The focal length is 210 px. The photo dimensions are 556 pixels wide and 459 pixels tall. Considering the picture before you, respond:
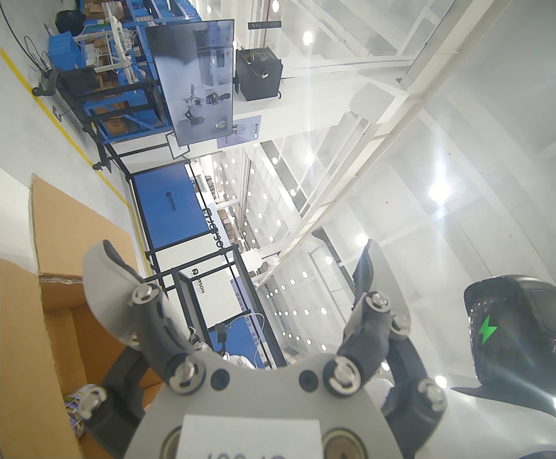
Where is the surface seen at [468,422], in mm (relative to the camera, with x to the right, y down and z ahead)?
(290, 271, 255)

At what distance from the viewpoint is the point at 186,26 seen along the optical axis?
168.6cm

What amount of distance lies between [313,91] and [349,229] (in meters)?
3.370

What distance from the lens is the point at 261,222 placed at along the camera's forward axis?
21.571ft

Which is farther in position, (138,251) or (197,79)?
(138,251)

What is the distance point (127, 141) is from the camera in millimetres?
3082

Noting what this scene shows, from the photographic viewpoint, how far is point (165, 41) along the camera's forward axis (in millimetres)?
1721

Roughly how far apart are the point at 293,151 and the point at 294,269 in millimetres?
3448

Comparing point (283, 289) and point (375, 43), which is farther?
point (283, 289)

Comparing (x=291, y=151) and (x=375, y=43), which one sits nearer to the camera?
(x=375, y=43)

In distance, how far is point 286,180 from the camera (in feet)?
19.220

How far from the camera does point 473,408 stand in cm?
27.7

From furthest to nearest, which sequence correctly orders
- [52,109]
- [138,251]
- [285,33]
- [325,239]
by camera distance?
[325,239] > [285,33] > [138,251] > [52,109]

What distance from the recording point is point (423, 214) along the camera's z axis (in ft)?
13.796

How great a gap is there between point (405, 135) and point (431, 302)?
3668mm

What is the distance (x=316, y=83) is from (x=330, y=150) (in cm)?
177.4

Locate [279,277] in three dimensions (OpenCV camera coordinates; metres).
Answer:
(0.436, 1.389, 6.587)

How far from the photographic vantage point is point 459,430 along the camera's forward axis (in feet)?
0.817

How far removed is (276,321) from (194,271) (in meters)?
3.866

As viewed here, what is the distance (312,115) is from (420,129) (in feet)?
7.516

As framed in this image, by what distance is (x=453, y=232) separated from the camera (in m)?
3.916

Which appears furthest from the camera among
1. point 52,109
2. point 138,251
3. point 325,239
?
point 325,239

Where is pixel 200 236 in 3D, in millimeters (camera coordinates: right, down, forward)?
(-1065, 58, 3410)
